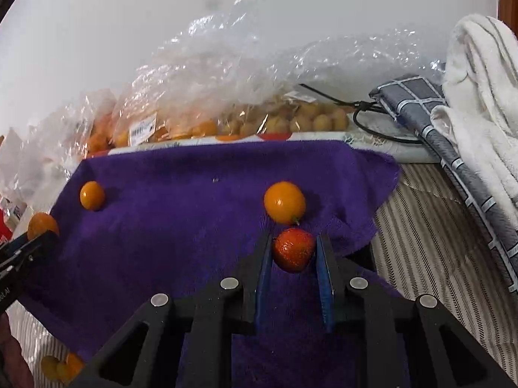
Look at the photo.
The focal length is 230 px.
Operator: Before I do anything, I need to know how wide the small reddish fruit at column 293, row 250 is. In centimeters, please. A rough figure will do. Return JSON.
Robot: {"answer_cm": 2}
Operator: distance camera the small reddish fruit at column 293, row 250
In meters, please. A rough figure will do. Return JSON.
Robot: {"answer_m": 0.10}
